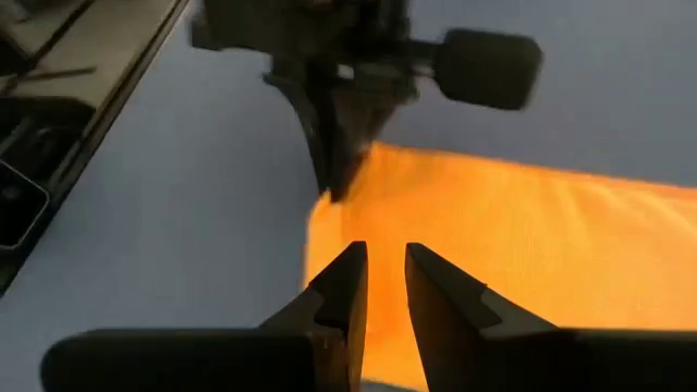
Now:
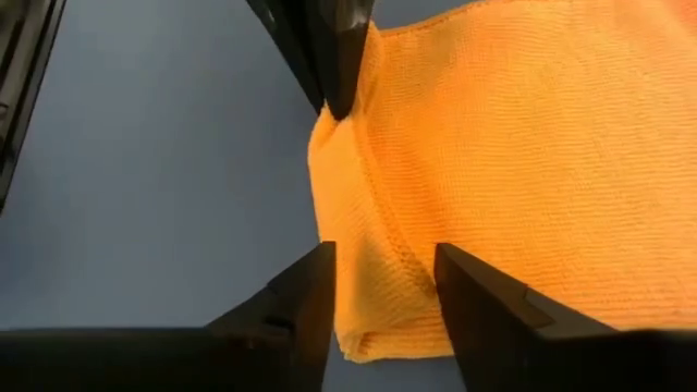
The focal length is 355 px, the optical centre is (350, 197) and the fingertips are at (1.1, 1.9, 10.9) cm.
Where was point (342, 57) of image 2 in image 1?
[347, 168]
